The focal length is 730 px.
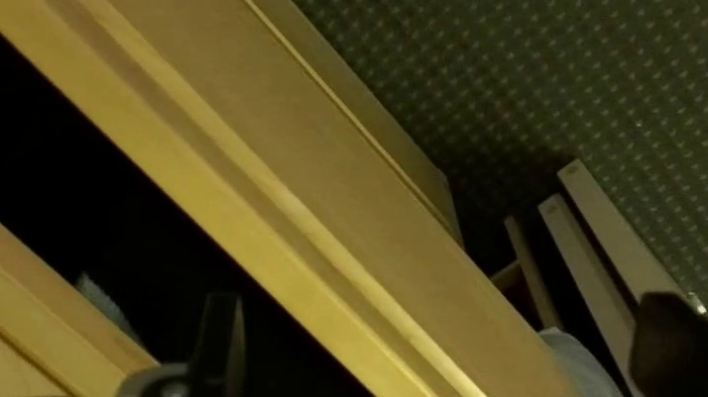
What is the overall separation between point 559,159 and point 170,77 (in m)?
0.802

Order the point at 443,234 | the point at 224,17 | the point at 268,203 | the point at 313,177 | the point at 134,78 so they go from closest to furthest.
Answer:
1. the point at 134,78
2. the point at 268,203
3. the point at 313,177
4. the point at 224,17
5. the point at 443,234

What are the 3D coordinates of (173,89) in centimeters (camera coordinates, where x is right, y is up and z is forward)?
(-6.6, 3.9, 26.3)

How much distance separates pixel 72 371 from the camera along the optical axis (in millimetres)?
228

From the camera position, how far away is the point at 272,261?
9.93 inches

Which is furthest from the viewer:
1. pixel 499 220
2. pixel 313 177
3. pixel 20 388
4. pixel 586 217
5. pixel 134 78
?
pixel 499 220

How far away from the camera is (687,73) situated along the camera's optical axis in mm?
944

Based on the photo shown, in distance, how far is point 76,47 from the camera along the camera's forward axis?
22.7cm

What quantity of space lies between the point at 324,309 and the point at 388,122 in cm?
66.6

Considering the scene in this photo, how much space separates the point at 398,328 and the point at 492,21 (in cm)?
70.1

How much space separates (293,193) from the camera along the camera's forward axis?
0.927 feet

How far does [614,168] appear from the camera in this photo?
3.263 ft

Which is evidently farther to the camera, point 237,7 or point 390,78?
point 390,78

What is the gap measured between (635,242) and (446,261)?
43.1 centimetres

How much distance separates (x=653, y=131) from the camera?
3.197 ft

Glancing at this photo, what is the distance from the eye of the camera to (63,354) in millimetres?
230

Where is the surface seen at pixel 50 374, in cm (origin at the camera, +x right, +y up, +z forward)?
(-9.7, -5.6, 22.2)

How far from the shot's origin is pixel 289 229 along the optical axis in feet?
0.870

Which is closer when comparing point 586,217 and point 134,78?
point 134,78

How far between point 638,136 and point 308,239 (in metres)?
0.804

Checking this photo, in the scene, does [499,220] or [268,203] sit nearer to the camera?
[268,203]

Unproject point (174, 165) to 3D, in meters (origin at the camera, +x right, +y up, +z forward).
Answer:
(-0.060, 0.011, 0.240)

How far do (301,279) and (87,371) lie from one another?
0.258 feet
